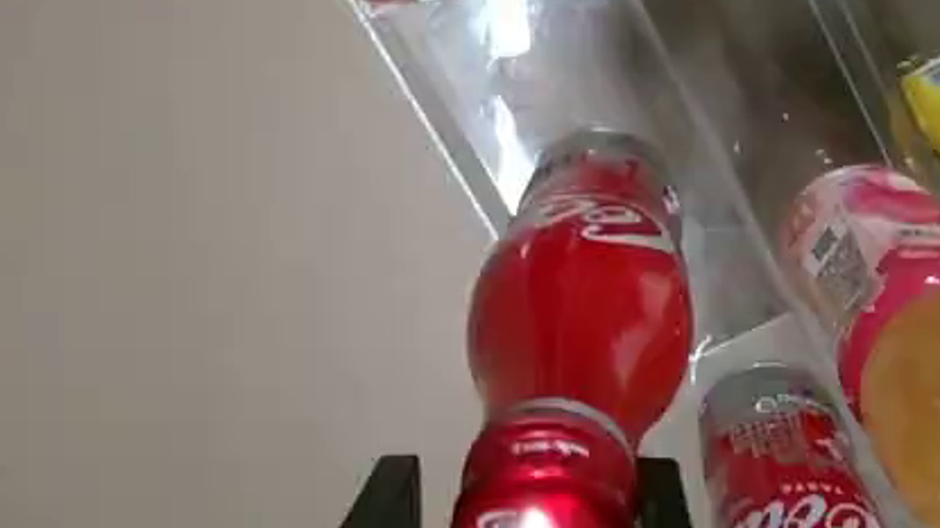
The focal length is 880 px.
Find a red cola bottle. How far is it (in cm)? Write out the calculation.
Position in the image: (583, 295)
Edges: (470, 364), (679, 382)
Apparent size = √((679 − 470)² + (382 − 364)²) = 210 px
True size ≈ 4.3 cm
Depth = focal length × true size ÷ apparent size = 880 × 4.3 ÷ 210 = 18.0 cm
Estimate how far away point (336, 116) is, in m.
0.46
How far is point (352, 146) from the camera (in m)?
0.46
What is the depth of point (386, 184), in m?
0.47
